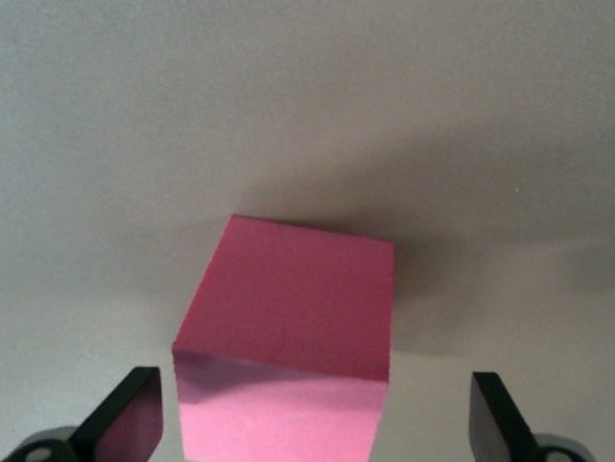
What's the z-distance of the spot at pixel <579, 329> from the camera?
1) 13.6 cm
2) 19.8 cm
2
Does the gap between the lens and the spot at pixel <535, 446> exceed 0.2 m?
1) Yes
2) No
2
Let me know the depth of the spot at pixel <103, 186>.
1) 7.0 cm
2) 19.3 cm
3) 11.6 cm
2
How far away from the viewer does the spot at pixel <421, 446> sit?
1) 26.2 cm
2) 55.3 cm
1
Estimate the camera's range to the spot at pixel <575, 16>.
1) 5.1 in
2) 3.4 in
1
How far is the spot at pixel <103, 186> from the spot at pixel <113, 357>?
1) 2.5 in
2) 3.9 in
2
